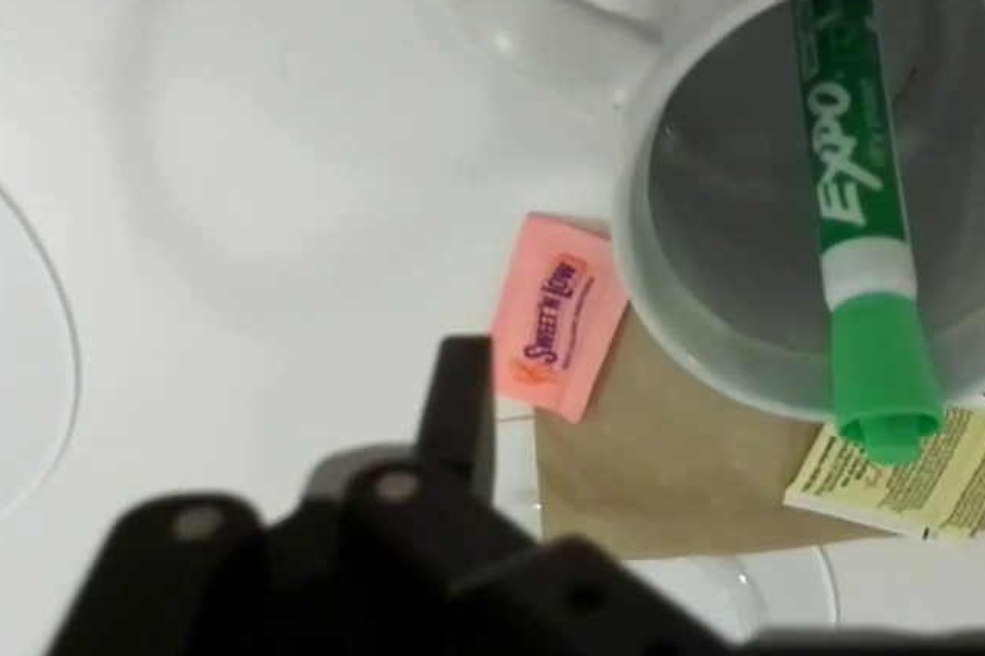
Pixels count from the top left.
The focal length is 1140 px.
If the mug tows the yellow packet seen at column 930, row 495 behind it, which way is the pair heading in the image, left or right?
left
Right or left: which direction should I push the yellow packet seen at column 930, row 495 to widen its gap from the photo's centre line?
right
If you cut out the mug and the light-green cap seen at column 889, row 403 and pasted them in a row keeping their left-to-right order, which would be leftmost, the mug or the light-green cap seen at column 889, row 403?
the mug
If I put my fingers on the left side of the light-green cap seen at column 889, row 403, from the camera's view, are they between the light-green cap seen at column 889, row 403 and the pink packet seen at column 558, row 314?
yes
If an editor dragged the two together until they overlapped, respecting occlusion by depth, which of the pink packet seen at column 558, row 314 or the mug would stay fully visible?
the mug
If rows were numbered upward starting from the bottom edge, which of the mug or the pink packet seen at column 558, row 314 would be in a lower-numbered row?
the pink packet
